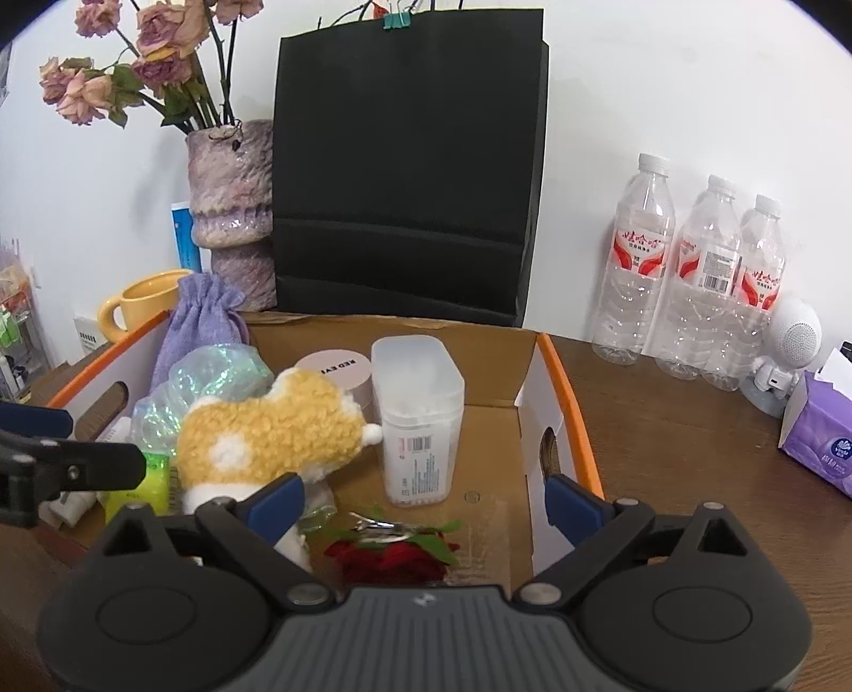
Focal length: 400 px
Query: How wide is the translucent white plastic container near 418,385, so I know how far to open the claw? (in inches)
Result: approximately 1.6 inches
Query: Longest side of the translucent white plastic container near 418,385 — how long? (in inches)
Result: approximately 3.9 inches
Query: What is the depth value of the translucent white plastic container near 418,385? (in inches)
Result: approximately 8.0 inches
